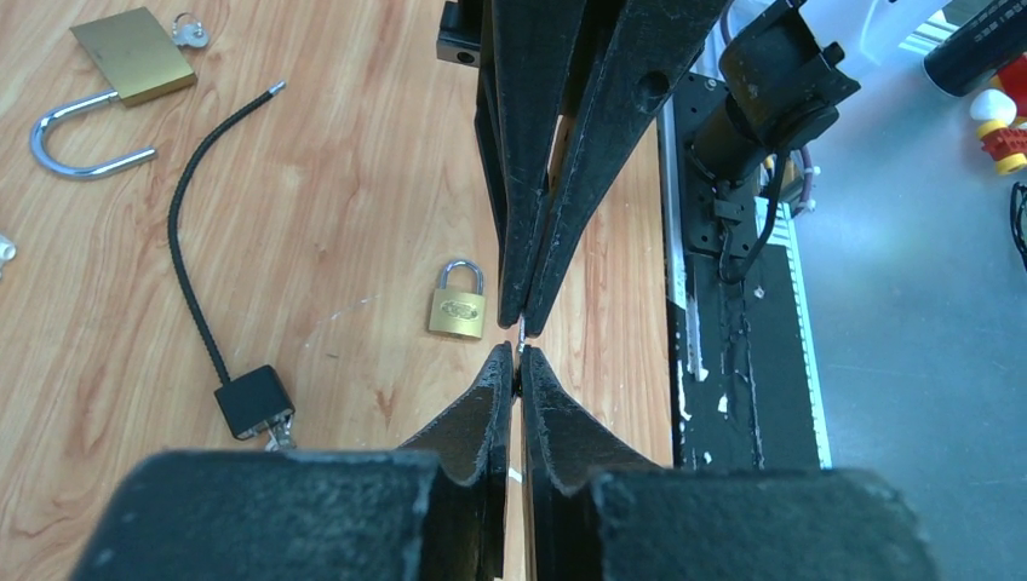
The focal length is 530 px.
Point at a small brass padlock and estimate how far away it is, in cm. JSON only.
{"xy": [458, 308], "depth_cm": 36.2}
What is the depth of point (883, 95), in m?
0.601
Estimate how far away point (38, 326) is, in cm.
29.8
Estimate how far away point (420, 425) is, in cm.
33.5
